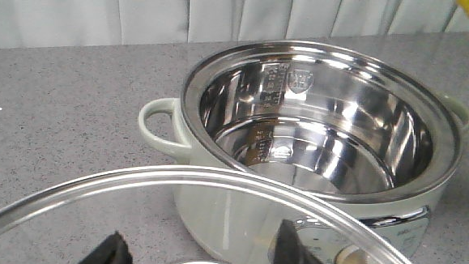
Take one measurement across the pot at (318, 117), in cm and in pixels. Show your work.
Actual span: about 22.5 cm
Opposite edges: (189, 75), (447, 180)
Span in pixels = sqrt((447 - 189)^2 + (180 - 75)^2) = 279 px
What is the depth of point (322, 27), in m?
0.767
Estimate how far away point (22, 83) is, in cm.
58.2
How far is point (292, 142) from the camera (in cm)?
46.4
